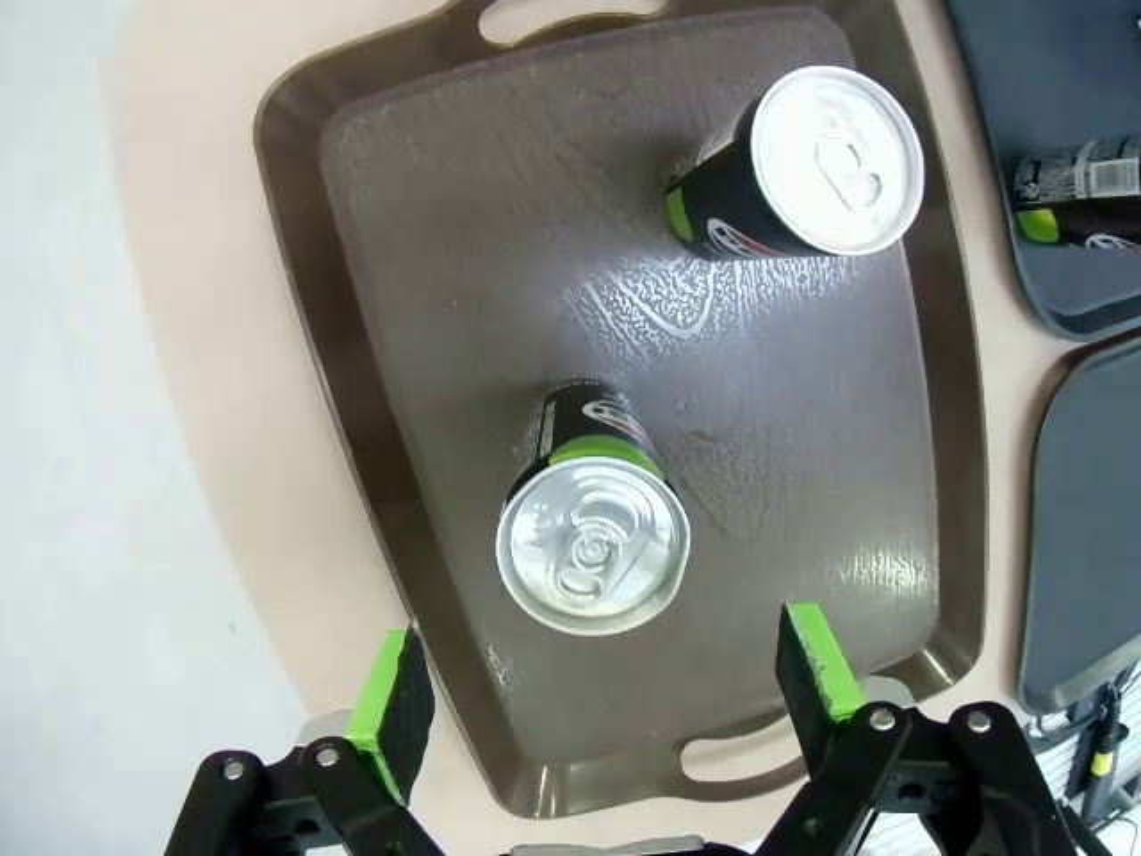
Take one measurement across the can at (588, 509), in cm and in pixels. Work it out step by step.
True size ~ 4.9 cm
Edge pixels: (517, 482), (688, 547)
Size in the image = sqrt((688 - 517)**2 + (547 - 482)**2) = 183 px
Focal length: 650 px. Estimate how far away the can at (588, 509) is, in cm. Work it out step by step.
Depth = focal length * true size / size in the image = 650 * 4.9 / 183 = 17.4 cm
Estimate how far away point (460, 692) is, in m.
0.296
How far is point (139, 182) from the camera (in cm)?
24.2
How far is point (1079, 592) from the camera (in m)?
0.329
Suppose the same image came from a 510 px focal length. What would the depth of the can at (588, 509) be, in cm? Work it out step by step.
Depth = focal length * true size / size in the image = 510 * 4.9 / 183 = 13.7 cm
